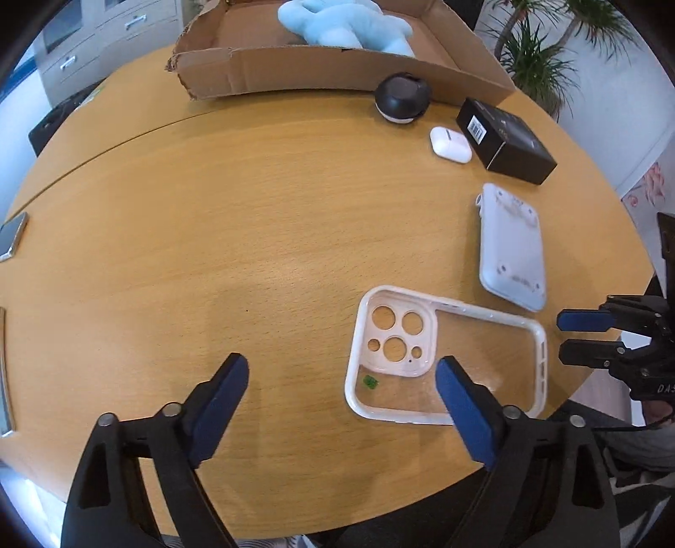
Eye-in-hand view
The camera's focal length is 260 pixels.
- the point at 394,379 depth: 14 centimetres
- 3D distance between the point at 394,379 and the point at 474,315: 7 centimetres
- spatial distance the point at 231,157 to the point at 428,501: 30 centimetres
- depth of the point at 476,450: 6 centimetres
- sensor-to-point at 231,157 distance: 20 centimetres
